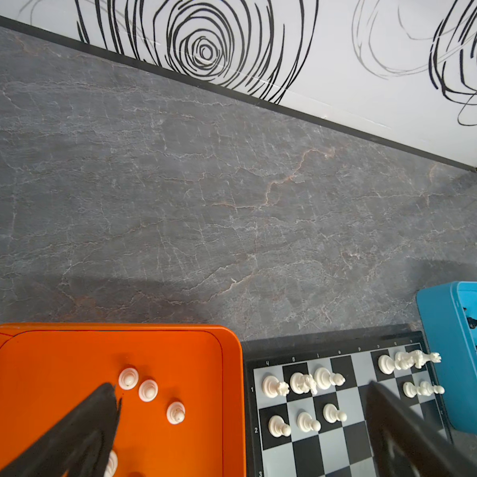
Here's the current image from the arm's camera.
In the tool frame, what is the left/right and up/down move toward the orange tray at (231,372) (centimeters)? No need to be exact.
Move 1 centimeter left and 11 centimeters down.
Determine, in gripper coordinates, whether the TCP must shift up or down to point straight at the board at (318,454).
You'd move down.
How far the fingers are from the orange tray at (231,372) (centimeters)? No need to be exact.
Something like 15 centimeters.
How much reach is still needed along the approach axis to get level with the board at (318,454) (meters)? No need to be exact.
The board at (318,454): 0.08 meters.
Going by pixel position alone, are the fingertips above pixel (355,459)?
Yes.
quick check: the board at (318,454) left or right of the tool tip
Right, judging by the image.
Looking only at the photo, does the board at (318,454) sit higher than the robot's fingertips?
No.
